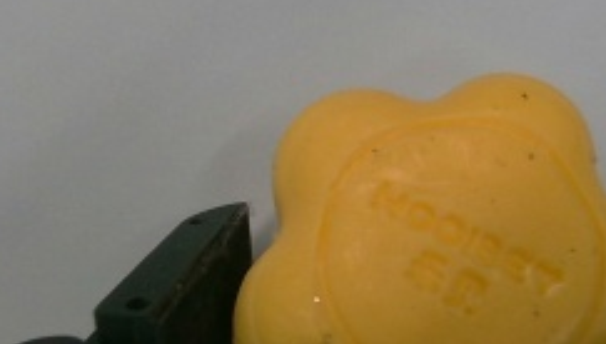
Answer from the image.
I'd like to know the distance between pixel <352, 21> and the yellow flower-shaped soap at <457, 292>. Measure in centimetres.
about 8 centimetres
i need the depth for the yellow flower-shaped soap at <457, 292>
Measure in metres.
about 0.07 metres
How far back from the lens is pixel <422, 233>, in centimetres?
about 7 centimetres
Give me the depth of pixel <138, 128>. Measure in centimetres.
about 12 centimetres
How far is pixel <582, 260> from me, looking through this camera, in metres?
about 0.07 metres
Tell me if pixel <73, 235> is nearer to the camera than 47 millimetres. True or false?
false
